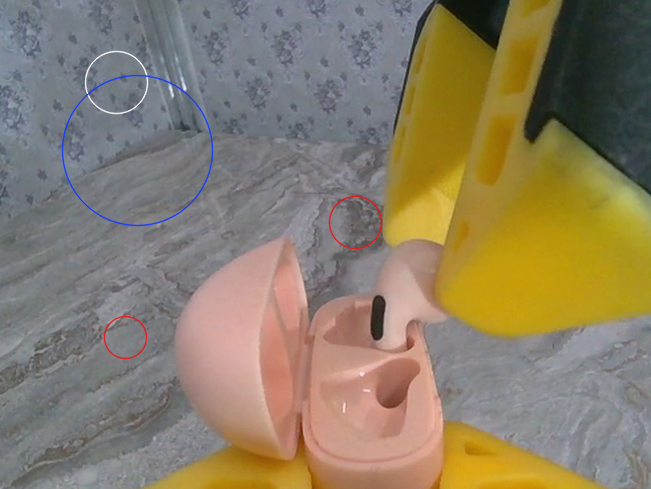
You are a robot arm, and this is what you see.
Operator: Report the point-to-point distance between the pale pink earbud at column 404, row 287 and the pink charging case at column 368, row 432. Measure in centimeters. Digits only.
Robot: 2.5
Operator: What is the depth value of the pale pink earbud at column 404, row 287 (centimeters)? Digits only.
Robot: 8.7
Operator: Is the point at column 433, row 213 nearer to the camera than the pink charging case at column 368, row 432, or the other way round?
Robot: pink charging case at column 368, row 432
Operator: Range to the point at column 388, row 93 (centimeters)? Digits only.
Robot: 70.4
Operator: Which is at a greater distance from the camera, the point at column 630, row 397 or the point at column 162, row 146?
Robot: point at column 162, row 146
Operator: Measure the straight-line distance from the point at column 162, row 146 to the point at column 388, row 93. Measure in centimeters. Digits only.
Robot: 31.6
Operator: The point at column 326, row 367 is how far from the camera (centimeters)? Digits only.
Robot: 8.2
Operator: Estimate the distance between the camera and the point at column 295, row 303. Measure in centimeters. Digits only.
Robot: 8.9
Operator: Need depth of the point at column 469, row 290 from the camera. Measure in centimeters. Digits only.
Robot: 7.8
